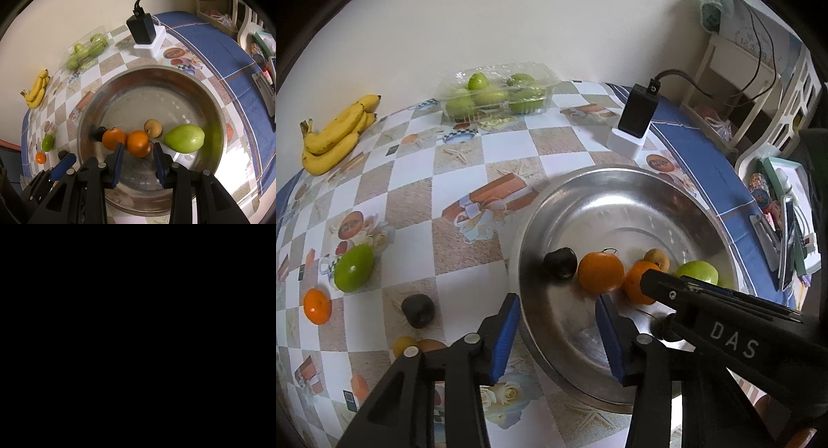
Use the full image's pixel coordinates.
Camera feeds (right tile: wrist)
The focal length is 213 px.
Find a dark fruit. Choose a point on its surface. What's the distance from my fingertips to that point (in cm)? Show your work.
Where the fingertips would meet: at (555, 297), depth ≈ 13.1 cm
Dark fruit: at (561, 264), depth ≈ 16.4 cm
Forward = object depth - fingertip depth = 16.4 - 13.1 = 3.3 cm
Right of the fingertips ≈ 0.4 cm
Down from the fingertips ≈ -1.8 cm
Straight-line distance = √(forward² + right² + down²) = √(3.3² + 0.4² + (-1.8)²) = 3.8 cm
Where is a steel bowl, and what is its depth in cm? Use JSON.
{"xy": [621, 174], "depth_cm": 20.6}
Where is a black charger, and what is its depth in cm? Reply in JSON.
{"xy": [638, 114], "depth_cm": 21.2}
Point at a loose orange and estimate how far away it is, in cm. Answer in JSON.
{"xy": [600, 272], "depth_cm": 15.8}
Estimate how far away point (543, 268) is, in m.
0.172
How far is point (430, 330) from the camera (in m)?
0.145
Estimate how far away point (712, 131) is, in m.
0.382
